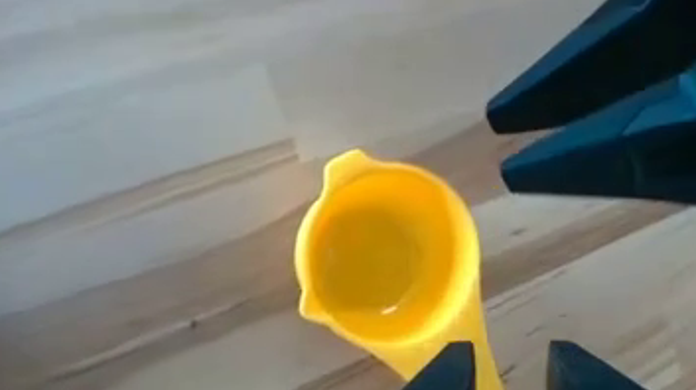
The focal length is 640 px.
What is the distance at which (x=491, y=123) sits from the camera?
0.20 m

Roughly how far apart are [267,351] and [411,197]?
88 millimetres

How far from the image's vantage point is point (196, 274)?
0.27m

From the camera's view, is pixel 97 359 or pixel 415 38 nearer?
pixel 97 359

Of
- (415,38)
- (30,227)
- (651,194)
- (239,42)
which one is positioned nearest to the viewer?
(651,194)

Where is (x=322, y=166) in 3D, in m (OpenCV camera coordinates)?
(-0.010, -0.012, 0.285)

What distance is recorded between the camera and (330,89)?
11.36 inches

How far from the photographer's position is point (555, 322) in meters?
0.31

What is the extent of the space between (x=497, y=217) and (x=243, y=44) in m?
0.14

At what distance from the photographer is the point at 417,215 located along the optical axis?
0.28 metres

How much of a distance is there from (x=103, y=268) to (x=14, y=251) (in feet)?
0.10

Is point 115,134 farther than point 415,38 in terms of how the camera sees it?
No

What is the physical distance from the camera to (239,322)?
27.0 cm

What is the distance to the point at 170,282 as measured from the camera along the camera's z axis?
0.869 feet

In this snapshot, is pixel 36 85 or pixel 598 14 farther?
pixel 36 85

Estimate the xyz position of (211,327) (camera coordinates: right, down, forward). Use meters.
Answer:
(-0.054, 0.054, 0.267)

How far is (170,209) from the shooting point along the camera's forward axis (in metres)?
0.27

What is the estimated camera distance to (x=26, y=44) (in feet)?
0.86

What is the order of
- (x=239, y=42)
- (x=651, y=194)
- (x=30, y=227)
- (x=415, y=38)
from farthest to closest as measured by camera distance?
1. (x=415, y=38)
2. (x=239, y=42)
3. (x=30, y=227)
4. (x=651, y=194)

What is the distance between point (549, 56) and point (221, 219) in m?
0.15

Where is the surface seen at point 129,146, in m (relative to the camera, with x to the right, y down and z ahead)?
(-0.082, -0.018, 0.266)

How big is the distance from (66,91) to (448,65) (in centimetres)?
15.8

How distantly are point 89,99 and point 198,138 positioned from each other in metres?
0.04
